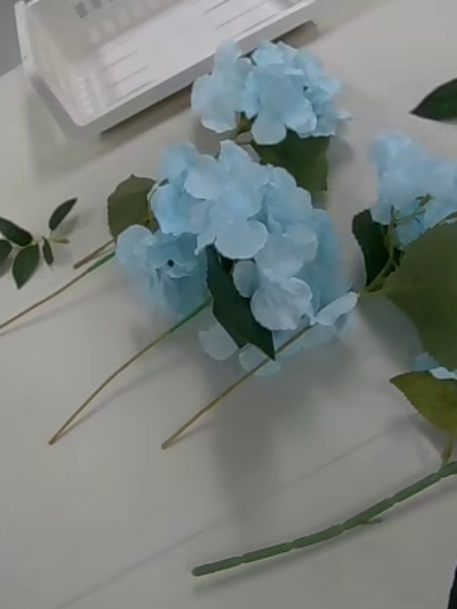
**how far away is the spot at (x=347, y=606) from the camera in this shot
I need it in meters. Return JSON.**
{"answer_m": 0.342}

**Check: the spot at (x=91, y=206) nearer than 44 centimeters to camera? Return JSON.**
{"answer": false}

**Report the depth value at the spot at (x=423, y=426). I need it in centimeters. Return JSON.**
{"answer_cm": 38.6}

